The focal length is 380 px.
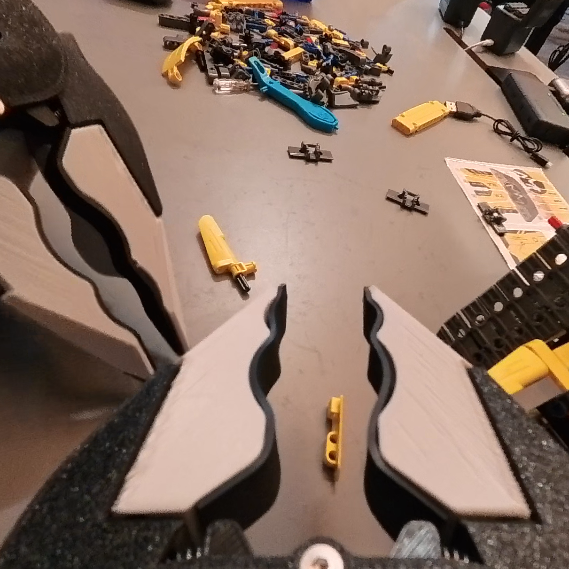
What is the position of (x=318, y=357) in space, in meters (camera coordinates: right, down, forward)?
(0.022, 0.043, 0.211)

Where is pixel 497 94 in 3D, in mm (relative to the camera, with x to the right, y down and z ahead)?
(295, -253, 512)

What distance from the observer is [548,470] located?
0.060 meters

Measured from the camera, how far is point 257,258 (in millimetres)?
252

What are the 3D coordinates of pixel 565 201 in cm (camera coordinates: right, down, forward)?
(29.7, -8.5, 37.3)

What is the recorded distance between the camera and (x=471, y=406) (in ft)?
0.248

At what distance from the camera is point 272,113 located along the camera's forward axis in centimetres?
36.6

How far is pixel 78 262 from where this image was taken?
0.751ft

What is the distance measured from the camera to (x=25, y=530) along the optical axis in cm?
6.1

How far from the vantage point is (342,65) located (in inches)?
17.50

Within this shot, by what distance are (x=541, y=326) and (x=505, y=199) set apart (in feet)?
0.752

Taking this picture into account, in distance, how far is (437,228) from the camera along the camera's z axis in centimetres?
30.5

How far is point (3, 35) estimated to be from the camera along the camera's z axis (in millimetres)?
150
